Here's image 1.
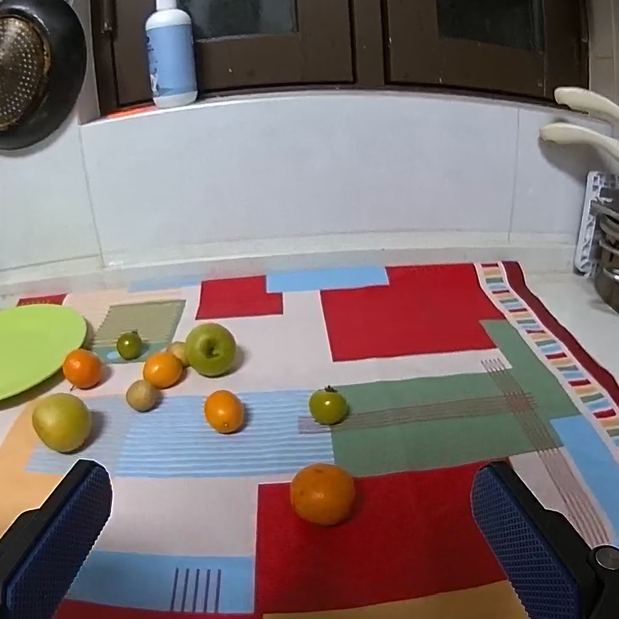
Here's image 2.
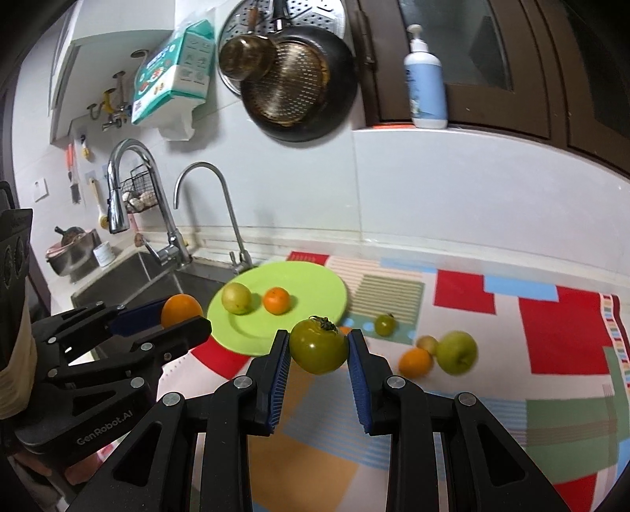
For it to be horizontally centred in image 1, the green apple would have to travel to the right.
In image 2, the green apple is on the right.
